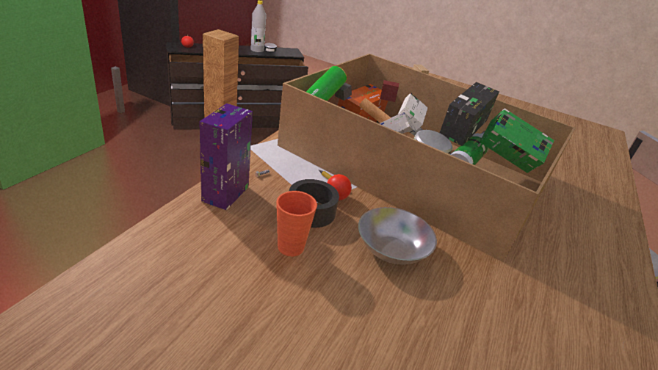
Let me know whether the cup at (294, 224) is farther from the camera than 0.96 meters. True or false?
false

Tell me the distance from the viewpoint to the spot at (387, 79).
1.309 meters

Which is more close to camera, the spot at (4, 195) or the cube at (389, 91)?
the cube at (389, 91)

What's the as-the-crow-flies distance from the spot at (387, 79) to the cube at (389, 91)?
0.138 meters

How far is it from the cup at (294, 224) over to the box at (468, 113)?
0.491 meters

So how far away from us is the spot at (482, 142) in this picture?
1.034 meters

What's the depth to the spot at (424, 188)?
0.914 meters

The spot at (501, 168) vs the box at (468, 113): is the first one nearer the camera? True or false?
false

